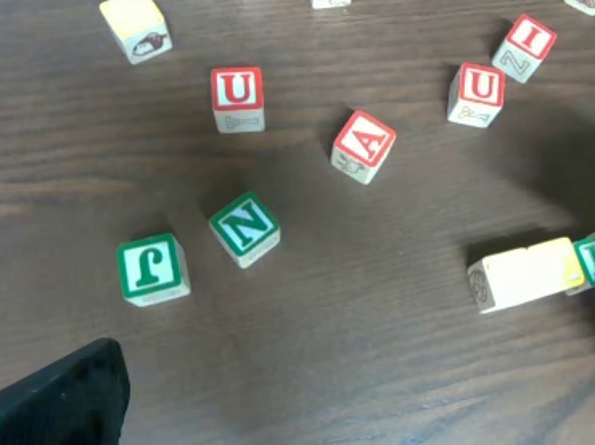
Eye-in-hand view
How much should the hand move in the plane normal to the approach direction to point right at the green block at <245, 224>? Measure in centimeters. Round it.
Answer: left: 7, then down: 7
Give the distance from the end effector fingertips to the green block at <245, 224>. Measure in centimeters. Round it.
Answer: 21
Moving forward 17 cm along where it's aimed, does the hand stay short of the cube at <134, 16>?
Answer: yes
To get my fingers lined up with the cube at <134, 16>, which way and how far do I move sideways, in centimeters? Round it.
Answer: left: 15
